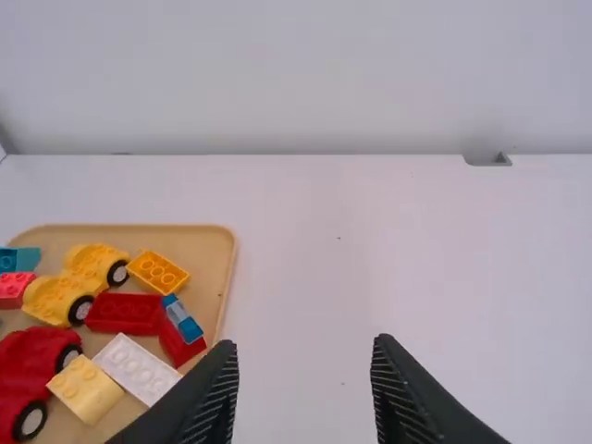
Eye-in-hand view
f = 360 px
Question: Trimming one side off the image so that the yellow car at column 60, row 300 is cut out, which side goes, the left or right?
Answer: Left.

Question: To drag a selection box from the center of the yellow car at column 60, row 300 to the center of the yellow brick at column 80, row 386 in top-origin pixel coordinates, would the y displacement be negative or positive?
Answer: Positive.

